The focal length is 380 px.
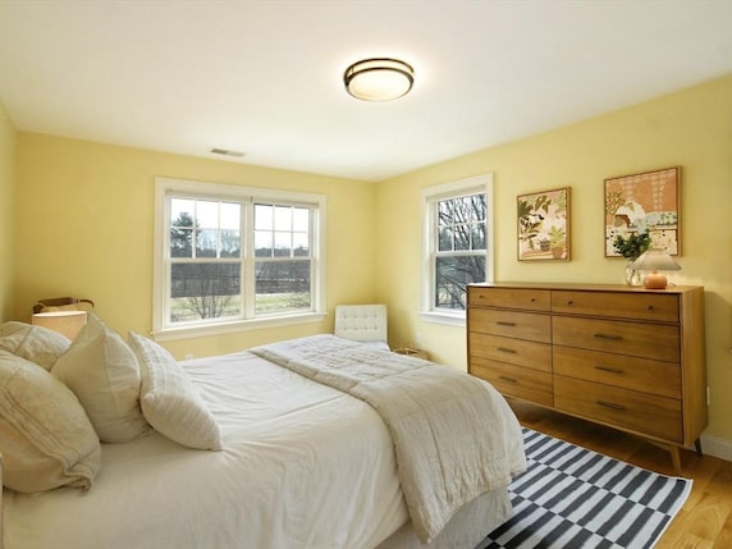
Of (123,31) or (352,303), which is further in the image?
(352,303)

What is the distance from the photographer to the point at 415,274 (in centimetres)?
470

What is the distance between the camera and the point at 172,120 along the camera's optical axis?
3086mm

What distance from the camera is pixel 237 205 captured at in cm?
435

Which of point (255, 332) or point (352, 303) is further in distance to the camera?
point (352, 303)

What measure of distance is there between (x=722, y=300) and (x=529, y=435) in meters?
1.60

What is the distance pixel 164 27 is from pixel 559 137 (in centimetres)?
302

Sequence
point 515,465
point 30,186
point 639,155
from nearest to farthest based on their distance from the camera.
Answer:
point 515,465
point 639,155
point 30,186

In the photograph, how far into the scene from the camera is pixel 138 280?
12.4ft

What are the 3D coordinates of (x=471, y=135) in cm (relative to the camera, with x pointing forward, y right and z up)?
(342, 97, 128)

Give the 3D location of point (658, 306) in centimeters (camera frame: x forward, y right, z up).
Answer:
(226, 180, -20)

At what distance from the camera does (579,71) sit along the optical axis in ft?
7.52

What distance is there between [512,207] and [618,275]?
1.14 metres

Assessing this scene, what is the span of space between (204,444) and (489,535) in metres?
1.46

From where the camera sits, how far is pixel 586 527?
1838mm

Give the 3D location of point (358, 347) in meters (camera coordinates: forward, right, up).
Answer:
(2.57, -0.04, -0.50)

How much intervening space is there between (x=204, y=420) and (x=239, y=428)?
20 centimetres

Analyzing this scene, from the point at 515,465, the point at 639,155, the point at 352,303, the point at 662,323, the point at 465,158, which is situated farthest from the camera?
the point at 352,303

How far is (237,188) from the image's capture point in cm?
426

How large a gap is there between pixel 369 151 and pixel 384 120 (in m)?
0.82

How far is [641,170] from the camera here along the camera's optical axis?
2.75m

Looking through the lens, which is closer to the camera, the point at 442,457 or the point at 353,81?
the point at 442,457

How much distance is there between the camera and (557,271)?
330 centimetres
